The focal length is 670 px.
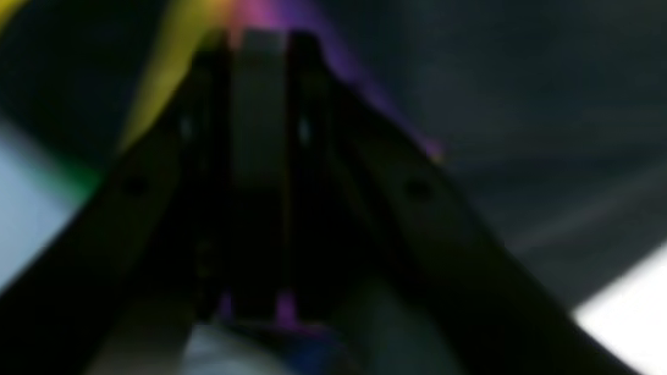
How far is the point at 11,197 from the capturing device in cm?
19.0

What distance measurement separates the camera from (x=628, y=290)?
16.2cm

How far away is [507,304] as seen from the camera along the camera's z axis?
0.07 m

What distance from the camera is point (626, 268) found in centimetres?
16.1
